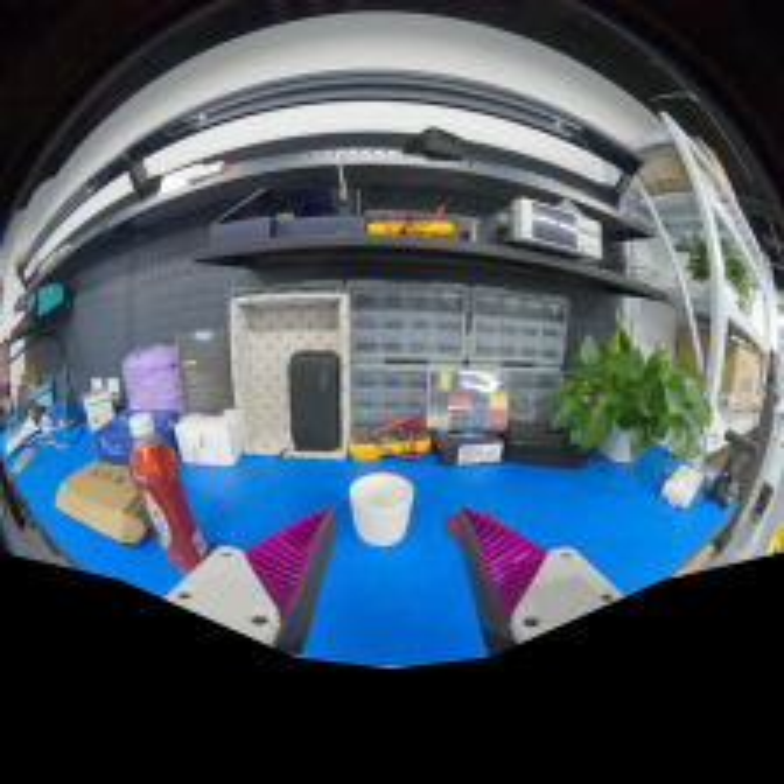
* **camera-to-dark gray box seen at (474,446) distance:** 0.626 m
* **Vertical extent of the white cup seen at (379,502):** 0.086 m
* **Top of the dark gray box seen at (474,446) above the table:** 0.052 m
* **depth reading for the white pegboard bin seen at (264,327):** 0.642 m
